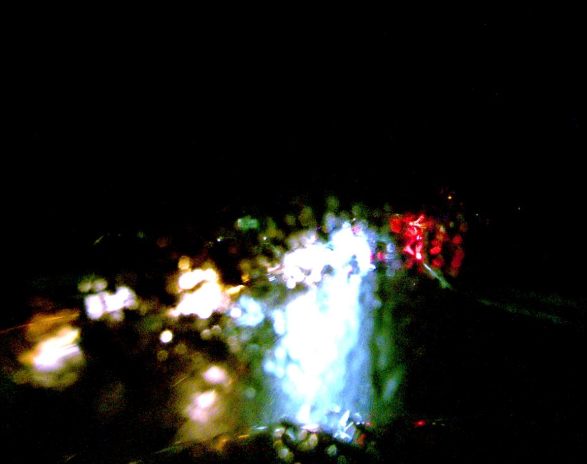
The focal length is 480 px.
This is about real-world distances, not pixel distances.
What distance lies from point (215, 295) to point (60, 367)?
3.14m

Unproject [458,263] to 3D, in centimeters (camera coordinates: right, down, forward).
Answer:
(1522, 293, 4263)

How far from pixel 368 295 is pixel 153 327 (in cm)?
697

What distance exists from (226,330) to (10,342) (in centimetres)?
396

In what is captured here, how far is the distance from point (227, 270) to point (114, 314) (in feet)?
6.62

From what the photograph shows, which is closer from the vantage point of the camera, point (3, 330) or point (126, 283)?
point (3, 330)

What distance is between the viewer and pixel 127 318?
692cm

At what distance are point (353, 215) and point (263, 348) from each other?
6754 millimetres

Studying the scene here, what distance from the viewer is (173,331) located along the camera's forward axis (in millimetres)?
6857

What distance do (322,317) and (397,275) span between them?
446cm

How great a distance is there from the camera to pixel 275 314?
31.7 ft

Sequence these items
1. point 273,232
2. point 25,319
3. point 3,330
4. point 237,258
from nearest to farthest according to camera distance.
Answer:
point 3,330, point 25,319, point 237,258, point 273,232

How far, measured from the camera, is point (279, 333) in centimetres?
779

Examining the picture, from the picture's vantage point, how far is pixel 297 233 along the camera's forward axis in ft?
48.8

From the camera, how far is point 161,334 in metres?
6.84

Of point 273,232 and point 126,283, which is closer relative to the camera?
point 126,283

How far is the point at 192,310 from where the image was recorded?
7.09 m

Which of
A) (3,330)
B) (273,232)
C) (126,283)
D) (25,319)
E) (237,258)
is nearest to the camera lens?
(3,330)

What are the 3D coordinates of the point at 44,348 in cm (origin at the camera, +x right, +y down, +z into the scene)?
(-182, 86, 399)

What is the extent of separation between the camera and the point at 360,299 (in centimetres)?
1137

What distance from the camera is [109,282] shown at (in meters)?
6.85

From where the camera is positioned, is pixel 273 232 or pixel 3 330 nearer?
pixel 3 330

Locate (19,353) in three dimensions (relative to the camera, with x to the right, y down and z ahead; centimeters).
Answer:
(-187, 84, 377)
